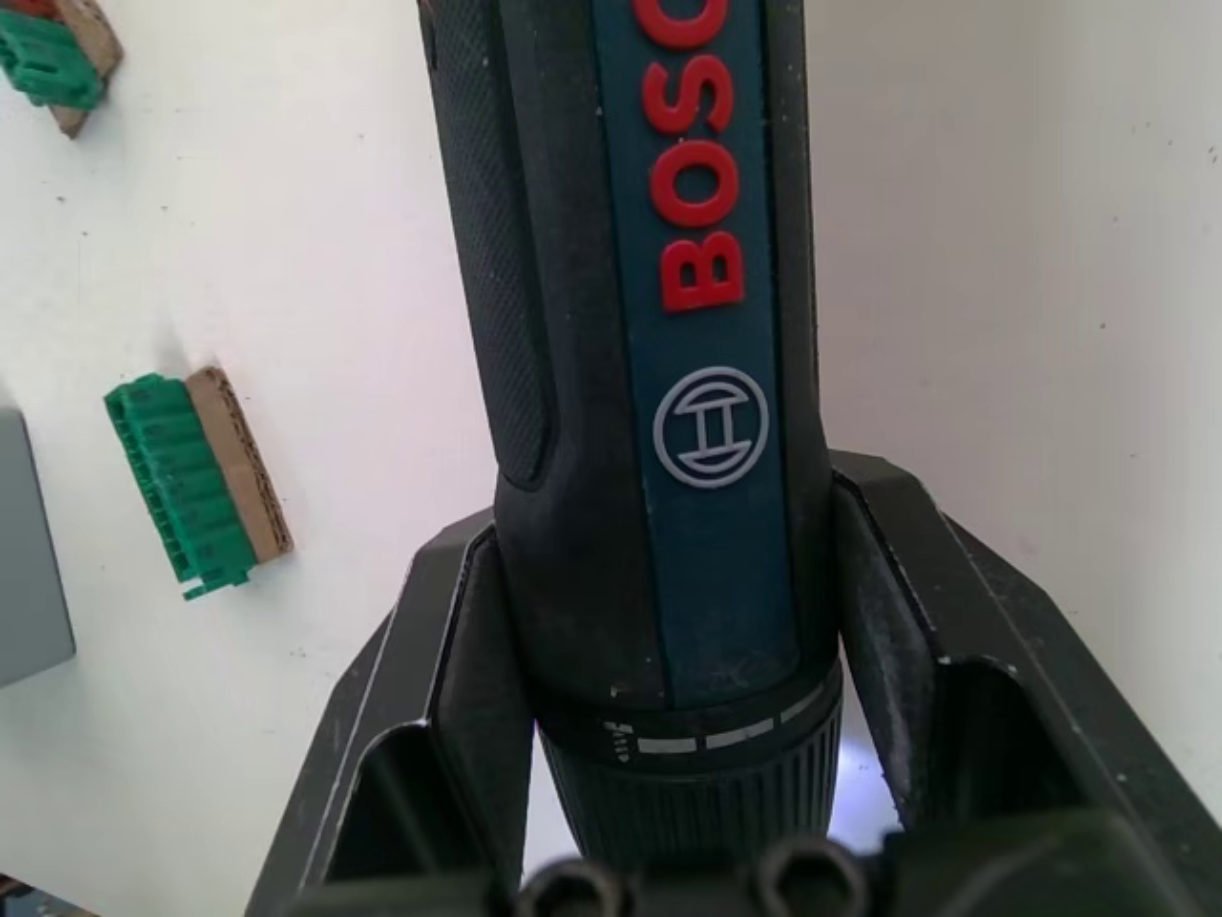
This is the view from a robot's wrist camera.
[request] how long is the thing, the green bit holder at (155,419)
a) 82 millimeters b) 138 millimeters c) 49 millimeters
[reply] c) 49 millimeters
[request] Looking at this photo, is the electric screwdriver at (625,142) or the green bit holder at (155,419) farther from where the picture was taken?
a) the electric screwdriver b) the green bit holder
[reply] b) the green bit holder
